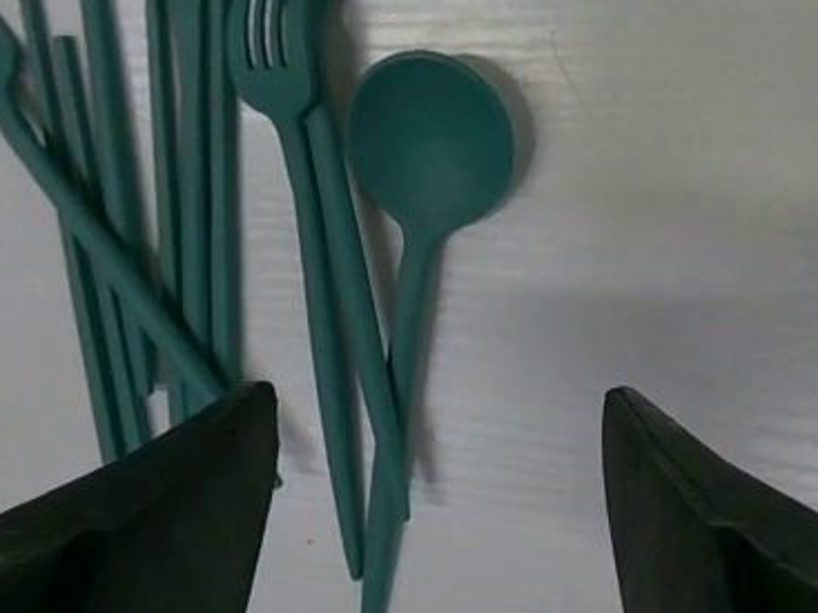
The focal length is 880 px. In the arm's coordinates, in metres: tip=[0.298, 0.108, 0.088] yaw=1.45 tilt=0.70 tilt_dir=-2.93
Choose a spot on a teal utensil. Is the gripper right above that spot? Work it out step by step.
Teal utensil: pixel (429, 125)
Going straight down, the gripper lands at: (527, 306)
Offset right in the image ≈ -0.023 m
Offset up in the image ≈ 0.045 m
Image right, in the arm's axes = (cos(yaw), sin(yaw)) = (cos(1.45), sin(1.45)) = (0.121, 0.993)
Image up, in the arm's axes = (-sin(yaw), cos(yaw)) = (-0.993, 0.121)
Move = offset right * image right + offset up * image up = -0.023 * (0.121, 0.993) + 0.045 * (-0.993, 0.121) = (-0.047, -0.017) m
Target = tip + move = (0.298, 0.108) + (-0.047, -0.017) = (0.251, 0.091) m
Distance to move = sqrt((-0.047)^2 + (-0.017)^2) = 0.050 m
Lined up (within 0.02 m)? 0.050 >= 0.02, so no
